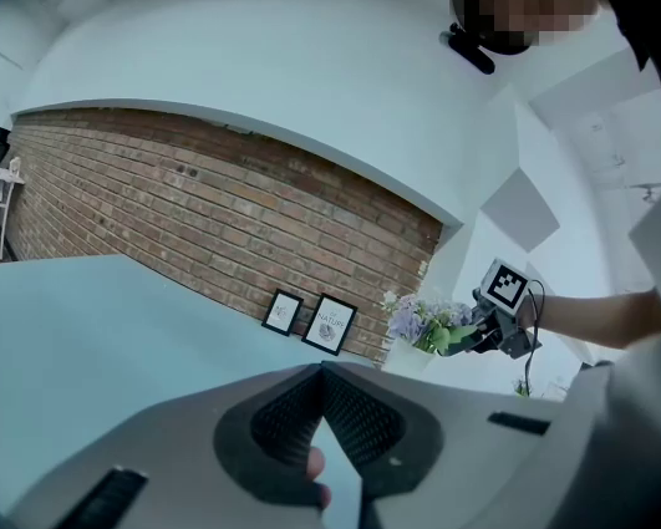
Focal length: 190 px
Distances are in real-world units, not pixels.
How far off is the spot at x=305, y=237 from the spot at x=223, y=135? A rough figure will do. 56 centimeters
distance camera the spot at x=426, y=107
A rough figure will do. 61 centimeters
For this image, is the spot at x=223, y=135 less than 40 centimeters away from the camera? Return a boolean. false
